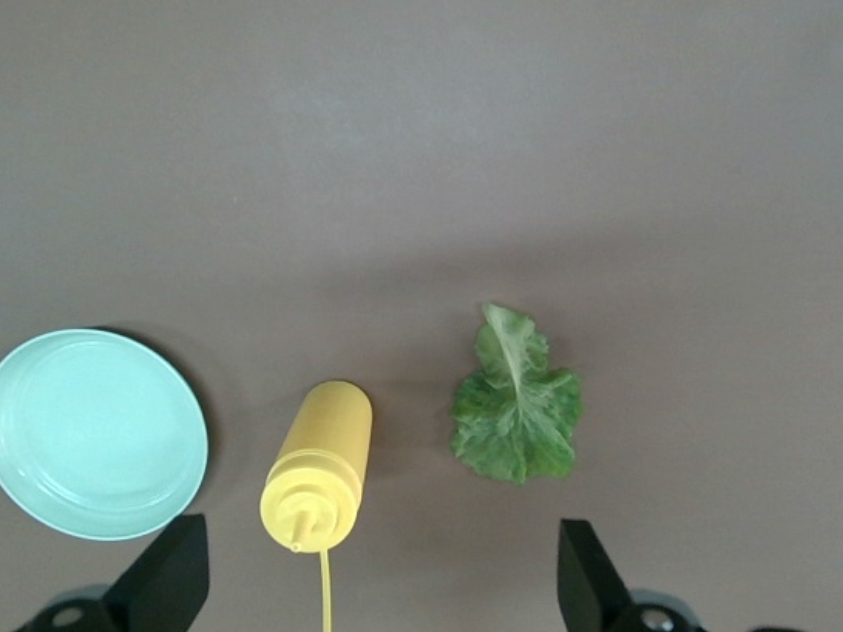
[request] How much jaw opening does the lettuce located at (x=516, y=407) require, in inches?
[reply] about 4.3 in
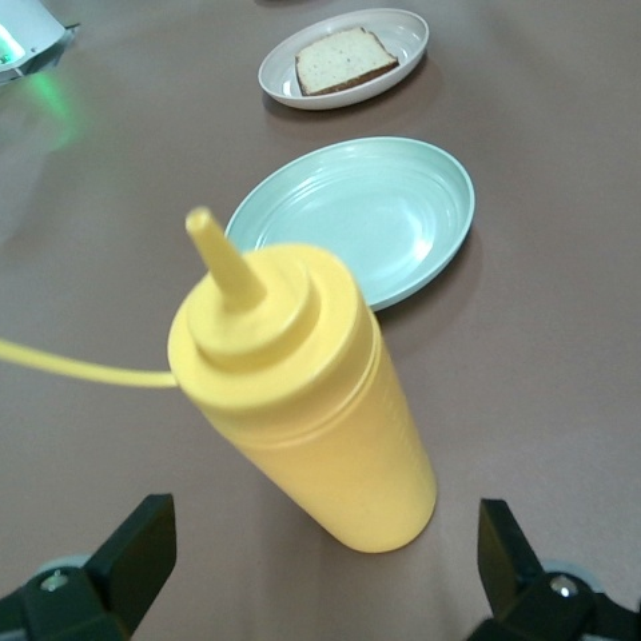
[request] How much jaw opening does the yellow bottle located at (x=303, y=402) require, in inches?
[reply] about 2.3 in
